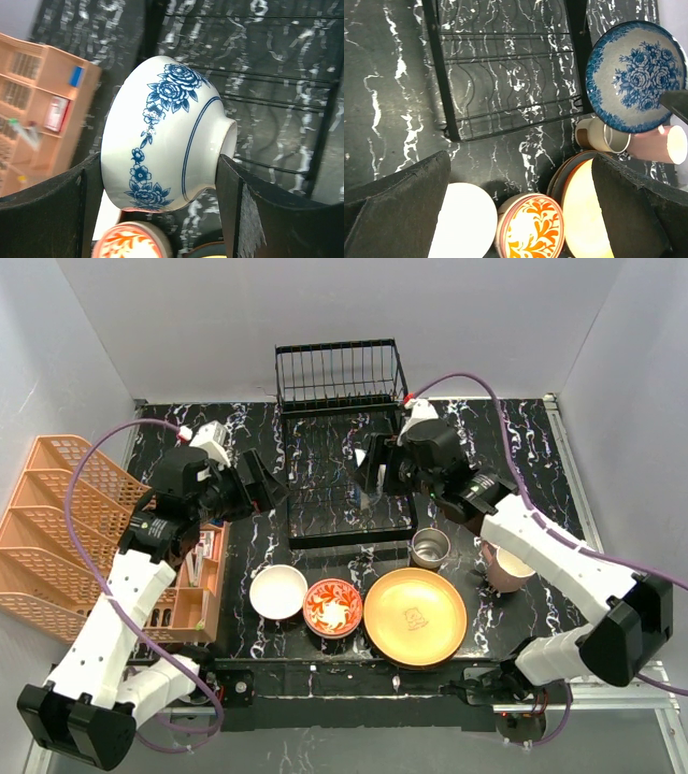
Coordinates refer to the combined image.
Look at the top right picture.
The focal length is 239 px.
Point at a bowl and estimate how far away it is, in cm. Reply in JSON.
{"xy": [636, 76], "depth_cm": 27.0}
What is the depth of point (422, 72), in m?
0.347
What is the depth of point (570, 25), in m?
0.482
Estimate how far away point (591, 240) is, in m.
0.451
